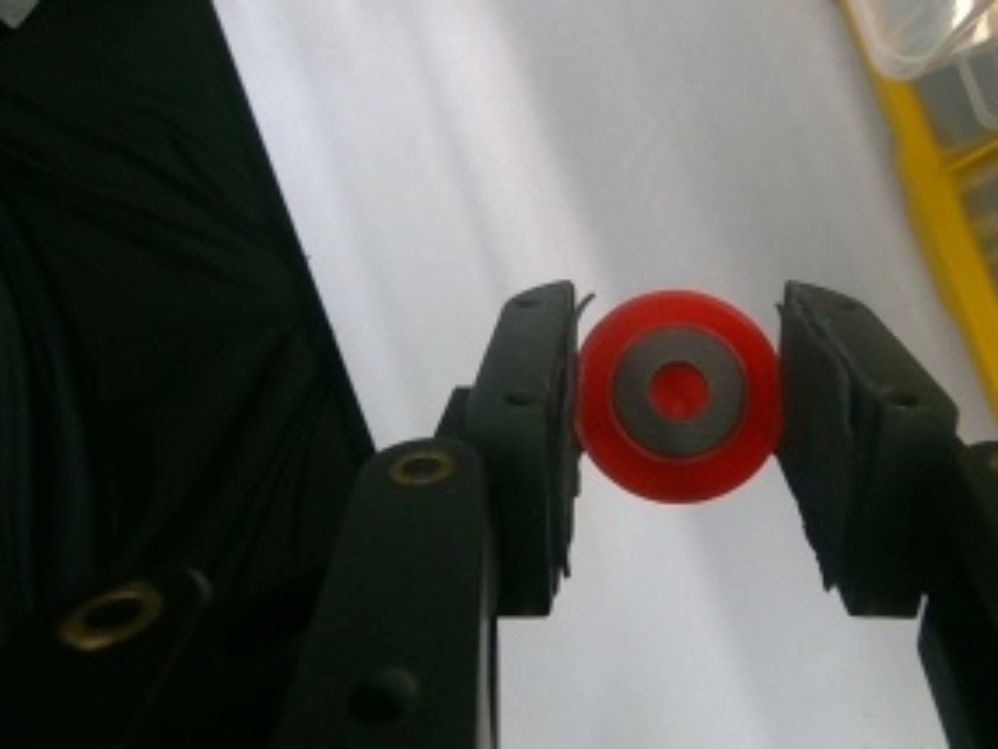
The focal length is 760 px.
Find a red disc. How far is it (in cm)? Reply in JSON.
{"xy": [677, 369], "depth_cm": 8.6}
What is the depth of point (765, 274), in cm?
36.5
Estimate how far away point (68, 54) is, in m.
0.412
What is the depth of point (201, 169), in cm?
41.1
